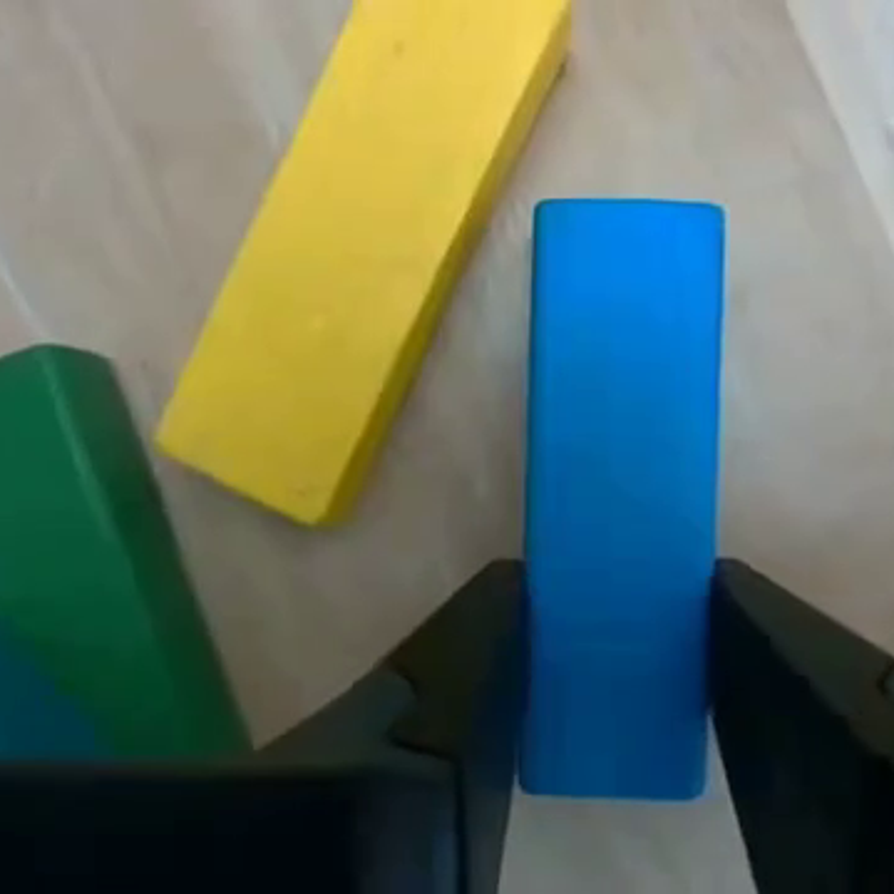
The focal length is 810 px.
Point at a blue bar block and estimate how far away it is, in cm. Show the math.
Pixel: (627, 264)
Edge pixels: (612, 795), (629, 201)
Apparent size = √((629 − 612)² + (795 − 201)²) = 594 px
Actual size ≈ 7.3 cm
Depth = focal length × actual size / apparent size = 810 × 7.3 / 594 = 10.0 cm
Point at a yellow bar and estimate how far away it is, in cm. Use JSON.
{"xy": [440, 73], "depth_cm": 9.9}
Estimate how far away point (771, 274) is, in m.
0.113
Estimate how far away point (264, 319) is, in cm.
10.0
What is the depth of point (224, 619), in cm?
11.5
